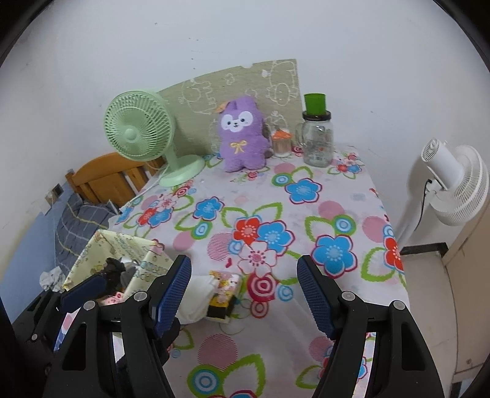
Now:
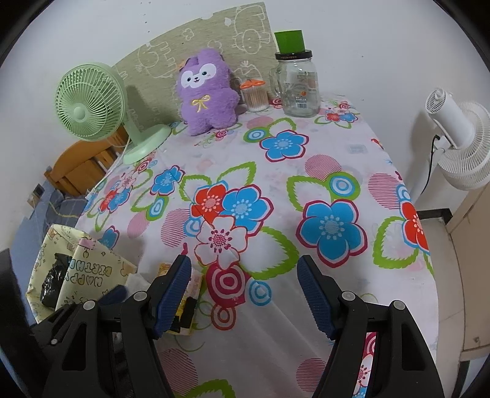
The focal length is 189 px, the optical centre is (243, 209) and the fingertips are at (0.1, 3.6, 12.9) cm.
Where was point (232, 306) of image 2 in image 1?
[266, 301]
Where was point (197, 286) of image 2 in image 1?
[238, 288]
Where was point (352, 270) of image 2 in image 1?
[346, 281]
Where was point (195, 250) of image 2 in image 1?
[238, 264]
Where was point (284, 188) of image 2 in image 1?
[303, 224]
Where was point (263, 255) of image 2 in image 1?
[288, 269]
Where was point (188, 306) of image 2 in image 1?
[231, 301]
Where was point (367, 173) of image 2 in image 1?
[363, 216]
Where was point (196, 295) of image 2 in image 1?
[237, 294]
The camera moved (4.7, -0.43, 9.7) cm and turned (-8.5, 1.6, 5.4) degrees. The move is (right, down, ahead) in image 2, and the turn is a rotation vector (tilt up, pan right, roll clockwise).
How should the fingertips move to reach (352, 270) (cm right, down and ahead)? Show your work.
Match in image 1: (346, 281)
Lens distortion: too large to triangulate
Depth ≈ 15.8 cm
Right of the camera ≈ 10.9 cm
Down from the camera ≈ 6.0 cm
From the fingertips = (right, down, depth) − fingertips = (10.9, 6.0, 15.8) − (0.1, 3.6, 12.9) = (10.8, 2.4, 2.9) cm
Would closing now pinch that exact spot? no
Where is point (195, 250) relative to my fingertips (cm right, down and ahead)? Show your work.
Match in image 1: (238, 264)
Lens distortion: small
With the camera's turn undone = (238, 264) rotated by (8.5, -1.6, -5.4) degrees = (237, 235)
Parallax in x = 237 − 195 = 42 px
Pixels from centre = 237 − 243 = -6 px
Depth = (focal length × move right − pixels from centre × move ahead) ÷ parallax = (189 × 4.7 − (-6) × 9.7) ÷ 42 = (888.3 − (-58.2)) ÷ 42 = 946.5 ÷ 42 = 22.5 cm
Right of the camera ≈ -5.9 cm
Down from the camera ≈ 5.1 cm
From the fingertips = (right, down, depth) − fingertips = (-5.9, 5.1, 22.5) − (0.1, 3.6, 12.9) = (-6.0, 1.5, 9.6) cm
Would closing now pinch that exact spot? no
